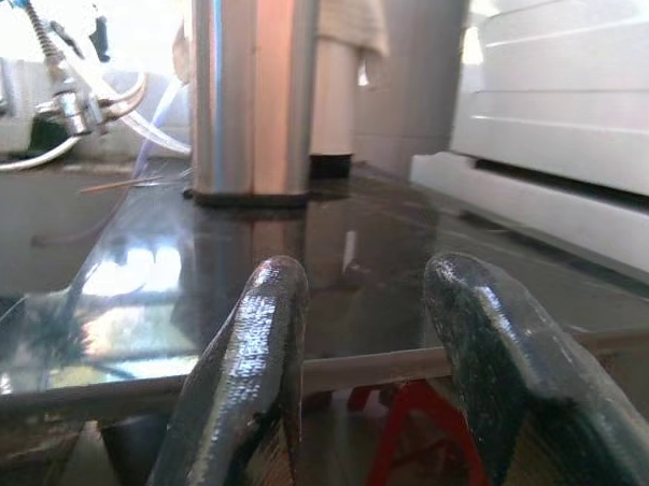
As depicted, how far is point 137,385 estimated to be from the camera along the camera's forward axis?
157mm

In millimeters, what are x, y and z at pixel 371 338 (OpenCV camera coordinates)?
(22, 45, 202)

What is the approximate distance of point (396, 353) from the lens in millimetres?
193

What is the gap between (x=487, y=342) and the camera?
69 mm

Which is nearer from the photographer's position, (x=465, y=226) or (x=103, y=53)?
(x=465, y=226)

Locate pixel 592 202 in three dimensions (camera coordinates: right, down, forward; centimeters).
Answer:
(24.8, -3.7, 39.4)

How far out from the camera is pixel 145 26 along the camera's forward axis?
0.62 meters

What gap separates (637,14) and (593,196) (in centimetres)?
15.6

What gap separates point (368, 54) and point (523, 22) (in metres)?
0.18

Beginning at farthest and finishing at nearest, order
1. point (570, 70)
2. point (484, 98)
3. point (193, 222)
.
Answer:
point (484, 98), point (570, 70), point (193, 222)

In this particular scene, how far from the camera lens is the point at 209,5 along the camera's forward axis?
1.154ft

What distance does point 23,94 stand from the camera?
55.3cm

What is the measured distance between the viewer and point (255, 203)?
41.7 cm

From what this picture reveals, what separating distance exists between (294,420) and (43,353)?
14.4cm

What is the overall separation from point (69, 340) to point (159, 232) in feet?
0.52

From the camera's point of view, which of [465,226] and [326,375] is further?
[465,226]

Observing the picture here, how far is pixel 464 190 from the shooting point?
56.6 centimetres

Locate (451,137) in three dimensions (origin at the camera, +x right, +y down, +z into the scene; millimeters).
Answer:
(180, -151, 606)

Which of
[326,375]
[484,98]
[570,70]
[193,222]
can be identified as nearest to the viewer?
[326,375]

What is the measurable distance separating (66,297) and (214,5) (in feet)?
0.88

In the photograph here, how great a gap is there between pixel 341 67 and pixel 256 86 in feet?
0.70

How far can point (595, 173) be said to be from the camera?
39.6 centimetres

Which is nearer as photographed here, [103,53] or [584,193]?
[584,193]
